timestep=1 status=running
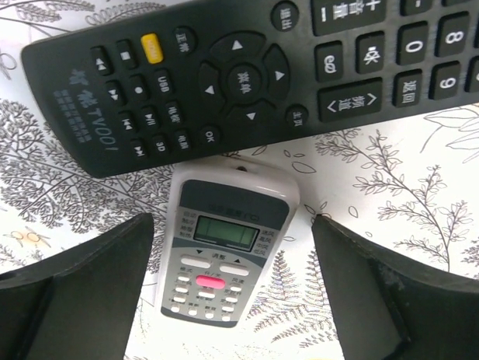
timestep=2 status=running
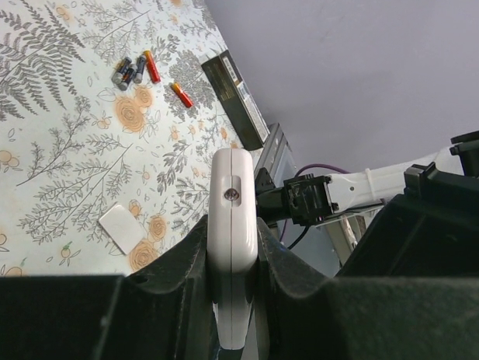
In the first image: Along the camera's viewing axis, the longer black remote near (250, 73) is 90 millimetres out.
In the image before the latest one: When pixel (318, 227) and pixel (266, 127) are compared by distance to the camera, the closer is pixel (266, 127).
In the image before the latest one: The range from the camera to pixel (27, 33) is 107 millimetres.
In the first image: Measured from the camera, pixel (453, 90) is 94 millimetres away.
